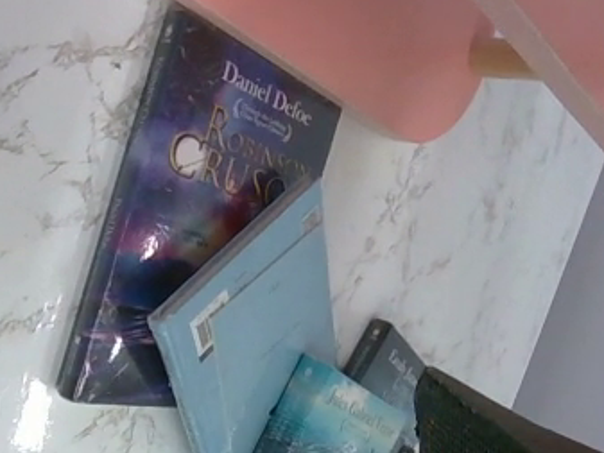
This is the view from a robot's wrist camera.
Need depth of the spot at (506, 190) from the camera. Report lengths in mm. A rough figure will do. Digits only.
754
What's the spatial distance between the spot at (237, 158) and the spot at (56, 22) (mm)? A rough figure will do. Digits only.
130
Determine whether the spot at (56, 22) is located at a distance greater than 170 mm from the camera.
Yes.
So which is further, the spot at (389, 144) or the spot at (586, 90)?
spot at (389, 144)
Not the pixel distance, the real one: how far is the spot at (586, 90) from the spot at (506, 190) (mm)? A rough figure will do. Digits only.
434
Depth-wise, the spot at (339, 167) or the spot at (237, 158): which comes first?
spot at (237, 158)
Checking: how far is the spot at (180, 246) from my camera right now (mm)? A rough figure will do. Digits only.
398
